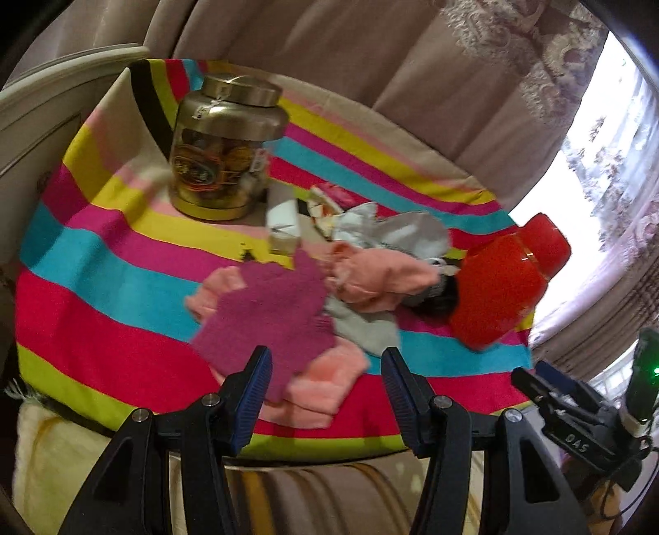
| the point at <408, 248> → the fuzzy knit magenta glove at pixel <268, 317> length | 0.20 m |
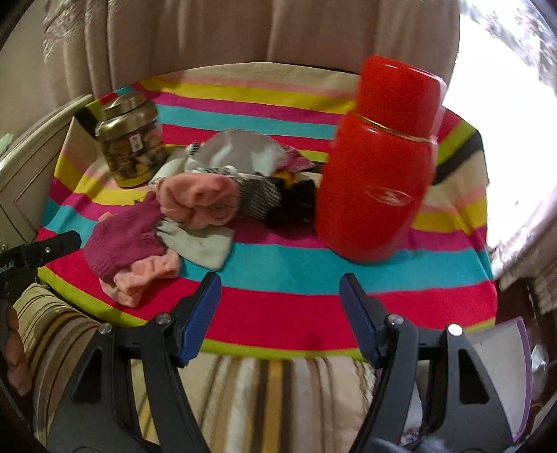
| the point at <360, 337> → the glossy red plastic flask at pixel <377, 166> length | 0.15 m |
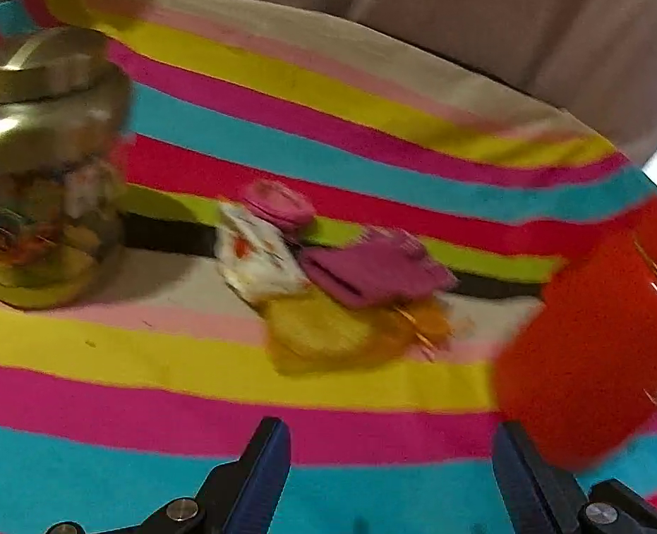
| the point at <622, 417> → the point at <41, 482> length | 0.37 m |
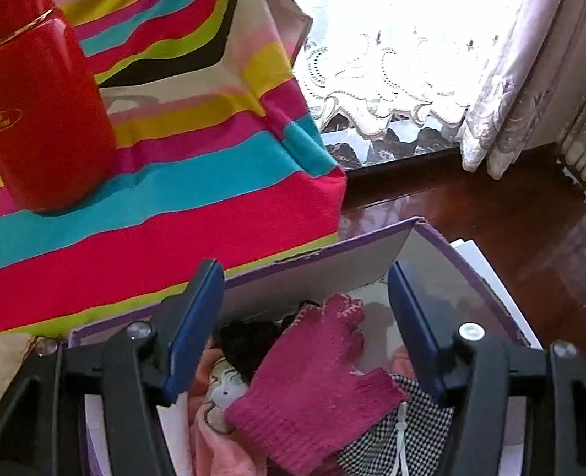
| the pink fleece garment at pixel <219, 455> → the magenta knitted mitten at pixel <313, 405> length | 0.08 m |
